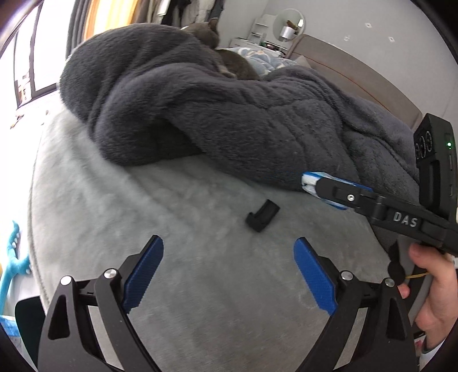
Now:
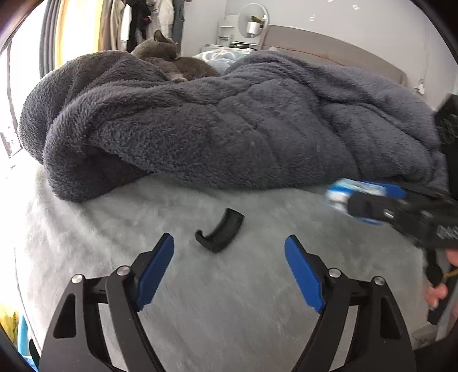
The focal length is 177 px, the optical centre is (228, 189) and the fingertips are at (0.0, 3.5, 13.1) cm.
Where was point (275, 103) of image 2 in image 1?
[312, 122]
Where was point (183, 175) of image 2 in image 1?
[239, 165]
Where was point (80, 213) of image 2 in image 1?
[128, 177]
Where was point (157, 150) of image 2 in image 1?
[229, 140]
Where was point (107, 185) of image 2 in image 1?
[157, 156]
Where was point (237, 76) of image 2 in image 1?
[284, 88]
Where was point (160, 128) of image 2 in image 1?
[235, 121]
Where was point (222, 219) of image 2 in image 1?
[261, 208]
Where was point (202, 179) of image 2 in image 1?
[251, 171]
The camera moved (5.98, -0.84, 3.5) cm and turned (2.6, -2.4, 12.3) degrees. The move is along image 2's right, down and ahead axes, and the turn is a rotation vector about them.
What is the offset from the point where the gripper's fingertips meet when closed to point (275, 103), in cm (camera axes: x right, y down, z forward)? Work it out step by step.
Match in image 1: (312, 122)
Lens distortion: too large to triangulate
Depth ≈ 22.1 cm
Right of the camera ≈ 6.7 cm
Down from the camera ≈ -12.2 cm
Offset = (right, down, depth) − fingertips = (6.7, -12.2, 22.1) − (0.0, 3.5, 13.1) = (6.7, -15.7, 9.0) cm
Would closing now pinch that exact spot? no
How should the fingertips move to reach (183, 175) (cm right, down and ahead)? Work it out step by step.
Match in image 1: (239, 165)
Lens distortion: small
With the camera's turn undone = (239, 165) rotated by (-2.6, 2.4, -12.3) degrees = (242, 170)
Parallax in x = 242 − 183 = 59 px
Pixels from centre = 242 − 228 = 14 px
Depth = (focal length × move right − pixels from centre × move ahead) / parallax = (177 × 5.98 − 14 × 3.5) / 59 = (1058.46 − 49) / 59 = 1009.46 / 59 = 17.1 cm
Right of the camera ≈ -4.5 cm
Down from the camera ≈ -1.4 cm
Offset = (right, down, depth) − fingertips = (-4.5, -1.4, 17.1) − (0.0, 3.5, 13.1) = (-4.5, -4.9, 4.0) cm
Would closing now pinch that exact spot? no
